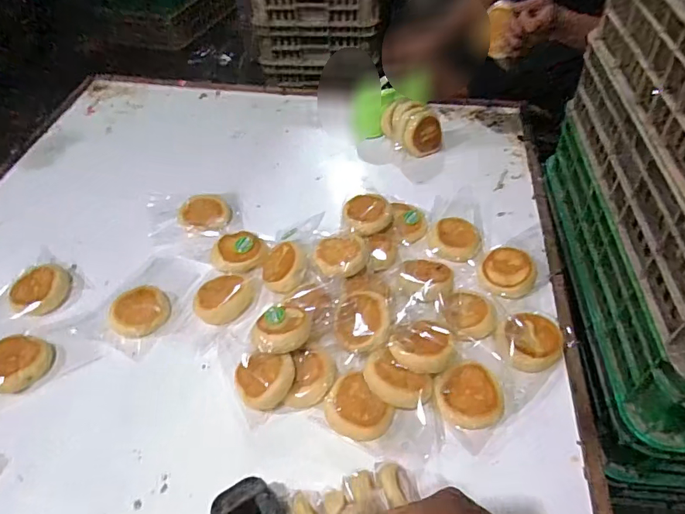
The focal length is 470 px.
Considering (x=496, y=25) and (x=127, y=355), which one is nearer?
(x=127, y=355)

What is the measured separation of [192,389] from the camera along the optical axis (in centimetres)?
71.9

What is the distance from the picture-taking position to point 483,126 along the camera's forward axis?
1.13 m

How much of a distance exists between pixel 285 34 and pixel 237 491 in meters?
1.37

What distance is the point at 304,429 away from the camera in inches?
26.25

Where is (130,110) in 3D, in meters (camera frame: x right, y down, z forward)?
(-0.560, -0.387, 1.238)

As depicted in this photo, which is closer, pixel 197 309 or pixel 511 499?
pixel 511 499

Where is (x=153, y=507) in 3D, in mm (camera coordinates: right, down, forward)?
(-248, 328, 614)

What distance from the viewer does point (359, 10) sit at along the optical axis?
4.548 ft

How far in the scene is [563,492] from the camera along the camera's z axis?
59.3cm

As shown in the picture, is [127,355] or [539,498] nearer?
[539,498]

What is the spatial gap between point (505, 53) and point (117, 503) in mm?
946

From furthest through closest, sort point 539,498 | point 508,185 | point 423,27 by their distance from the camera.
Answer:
point 423,27 → point 508,185 → point 539,498

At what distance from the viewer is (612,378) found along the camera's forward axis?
26.02 inches

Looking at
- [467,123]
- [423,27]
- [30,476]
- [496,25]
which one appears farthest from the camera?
[423,27]

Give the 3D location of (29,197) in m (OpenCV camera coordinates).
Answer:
(-0.682, -0.129, 1.023)

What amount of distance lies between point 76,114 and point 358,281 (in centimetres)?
92.1

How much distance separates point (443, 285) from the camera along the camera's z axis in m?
0.78

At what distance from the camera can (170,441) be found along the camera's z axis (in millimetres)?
667

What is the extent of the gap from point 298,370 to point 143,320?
0.29m

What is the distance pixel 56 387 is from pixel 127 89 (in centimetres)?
89.7

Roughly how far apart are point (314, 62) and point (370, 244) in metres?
0.92

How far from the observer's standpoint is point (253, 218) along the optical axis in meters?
0.98
